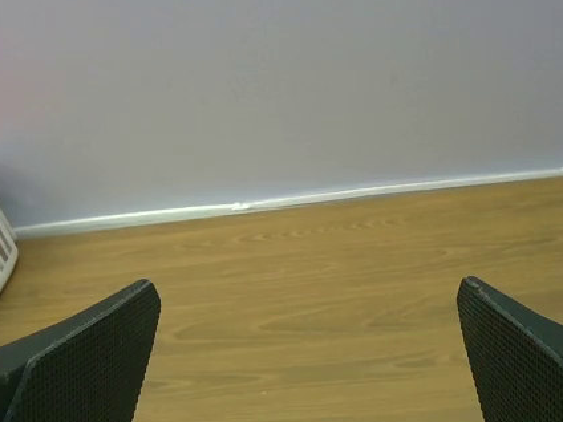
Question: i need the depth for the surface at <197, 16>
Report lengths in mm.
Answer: 682 mm.

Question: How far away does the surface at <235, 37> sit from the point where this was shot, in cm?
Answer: 69.2 cm.

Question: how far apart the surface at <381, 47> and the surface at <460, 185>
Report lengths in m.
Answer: 0.236 m.

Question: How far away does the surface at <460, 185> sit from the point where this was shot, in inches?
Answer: 29.8 in.

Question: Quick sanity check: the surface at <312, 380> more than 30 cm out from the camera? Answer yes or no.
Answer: Yes.

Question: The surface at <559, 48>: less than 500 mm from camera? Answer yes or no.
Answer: No.

